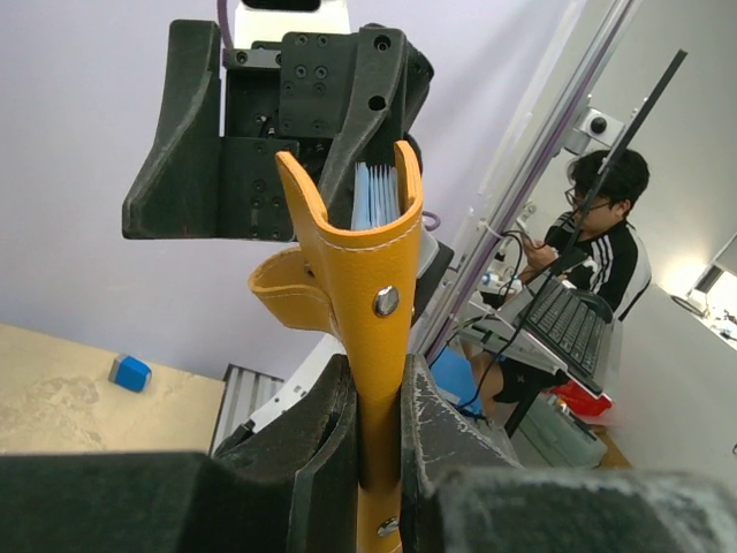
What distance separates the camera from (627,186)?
1.48m

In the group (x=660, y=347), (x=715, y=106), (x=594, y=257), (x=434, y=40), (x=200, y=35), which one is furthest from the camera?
(x=660, y=347)

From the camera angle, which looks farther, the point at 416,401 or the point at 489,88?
the point at 489,88

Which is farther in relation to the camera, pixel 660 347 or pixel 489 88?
pixel 660 347

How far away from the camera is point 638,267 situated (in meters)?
1.47

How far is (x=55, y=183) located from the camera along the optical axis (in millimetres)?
722

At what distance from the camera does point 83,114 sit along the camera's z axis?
0.69 meters

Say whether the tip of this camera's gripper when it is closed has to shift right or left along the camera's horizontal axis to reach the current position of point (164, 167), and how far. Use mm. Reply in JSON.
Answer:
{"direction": "left", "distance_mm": 82}

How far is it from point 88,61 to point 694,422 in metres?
2.81

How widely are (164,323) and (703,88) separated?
2.61 meters

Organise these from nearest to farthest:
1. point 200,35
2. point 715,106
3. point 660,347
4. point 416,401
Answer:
point 416,401, point 200,35, point 715,106, point 660,347

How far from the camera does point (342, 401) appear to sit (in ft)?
0.34

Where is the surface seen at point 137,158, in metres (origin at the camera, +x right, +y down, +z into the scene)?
(-0.320, -0.164, 0.718)

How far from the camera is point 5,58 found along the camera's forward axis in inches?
25.67

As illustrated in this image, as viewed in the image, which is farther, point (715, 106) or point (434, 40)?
point (715, 106)

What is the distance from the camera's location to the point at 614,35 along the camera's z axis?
628mm

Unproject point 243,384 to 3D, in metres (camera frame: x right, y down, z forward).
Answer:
(-0.211, 0.184, 0.863)

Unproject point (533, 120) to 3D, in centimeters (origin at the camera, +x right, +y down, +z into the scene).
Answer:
(24.7, -23.3, 72.1)

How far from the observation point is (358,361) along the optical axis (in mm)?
108

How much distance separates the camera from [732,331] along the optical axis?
245.1cm

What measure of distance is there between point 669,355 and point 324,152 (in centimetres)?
289.6

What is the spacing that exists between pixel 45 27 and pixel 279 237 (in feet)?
1.97

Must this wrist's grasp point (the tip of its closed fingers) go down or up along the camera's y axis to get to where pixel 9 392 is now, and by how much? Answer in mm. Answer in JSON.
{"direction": "down", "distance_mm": 124}

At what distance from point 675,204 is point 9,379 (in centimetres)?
285.3

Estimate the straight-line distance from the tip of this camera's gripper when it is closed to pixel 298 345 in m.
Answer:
0.75

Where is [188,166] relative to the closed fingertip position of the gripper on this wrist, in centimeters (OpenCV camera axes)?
(-8.0, -7.2, 6.5)

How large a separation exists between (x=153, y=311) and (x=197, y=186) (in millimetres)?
662
